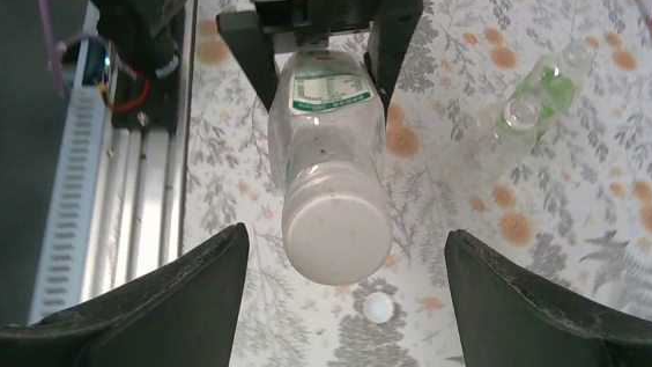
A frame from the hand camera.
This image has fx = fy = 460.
If you number the objects in this photo along a horizontal line so that the green bottle at (555,78) gets a smaller number than the white bottle cap at (378,306), do you start counting from the right or left?
Right.

If the arm is centered on the white bottle cap at (378,306) and needs to be centered on the green bottle at (555,78), does it move right or left in the camera view?
Right.

